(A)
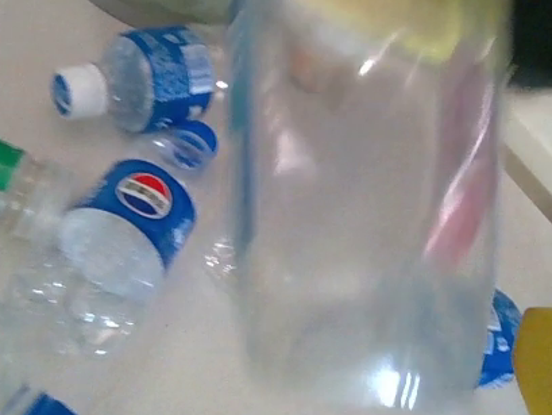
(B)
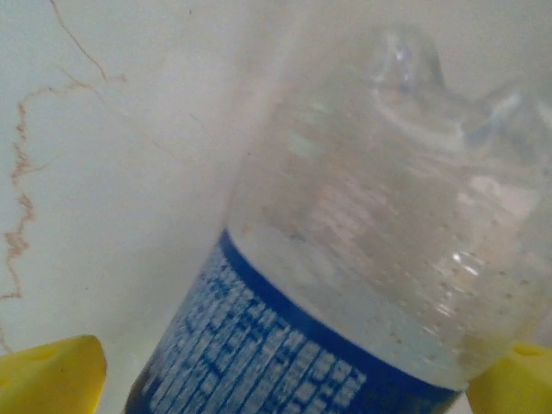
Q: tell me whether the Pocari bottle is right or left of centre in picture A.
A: left
